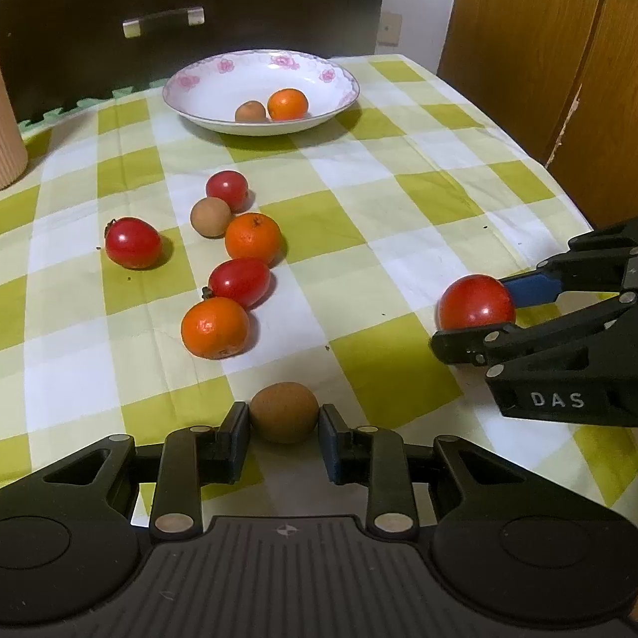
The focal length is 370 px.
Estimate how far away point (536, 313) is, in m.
0.210
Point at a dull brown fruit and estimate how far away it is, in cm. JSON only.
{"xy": [211, 216], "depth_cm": 21.6}
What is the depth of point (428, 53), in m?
0.763
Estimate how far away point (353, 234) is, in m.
0.238
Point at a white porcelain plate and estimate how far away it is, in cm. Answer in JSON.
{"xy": [206, 91], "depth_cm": 31.7}
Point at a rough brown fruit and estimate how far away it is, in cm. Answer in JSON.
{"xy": [284, 412], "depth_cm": 14.4}
